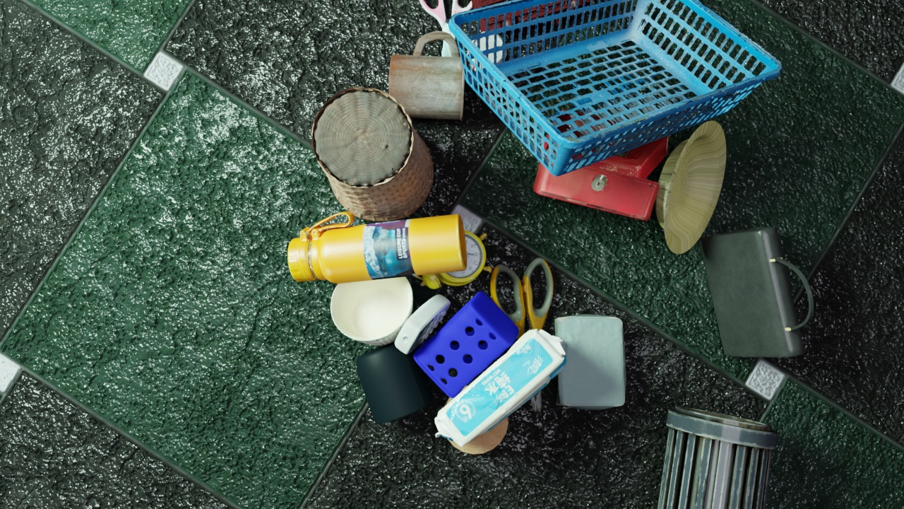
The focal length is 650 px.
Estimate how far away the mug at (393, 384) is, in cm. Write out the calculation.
Edge pixels: (382, 347), (406, 416)
Real size parallel to the image plane: about 10.3 cm
Size in the image = sqrt((406 - 382)^2 + (416 - 347)^2) = 73 px
Depth = focal length * real size / size in the image = 650 * 10.3 / 73 = 91.7 cm
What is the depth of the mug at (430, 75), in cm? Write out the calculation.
Edge pixels: (433, 31), (433, 119)
Real size parallel to the image plane: about 12.4 cm
Size in the image = 119 - 31 = 88 px
Depth = focal length * real size / size in the image = 650 * 12.4 / 88 = 91.6 cm
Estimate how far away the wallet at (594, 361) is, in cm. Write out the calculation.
Edge pixels: (589, 314), (589, 409)
Real size parallel to the image plane: about 13.4 cm
Size in the image = 409 - 314 = 95 px
Depth = focal length * real size / size in the image = 650 * 13.4 / 95 = 91.7 cm
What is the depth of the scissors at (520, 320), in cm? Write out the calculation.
Edge pixels: (534, 259), (534, 411)
Real size parallel to the image plane: about 22.1 cm
Size in the image = 411 - 259 = 152 px
Depth = focal length * real size / size in the image = 650 * 22.1 / 152 = 94.5 cm
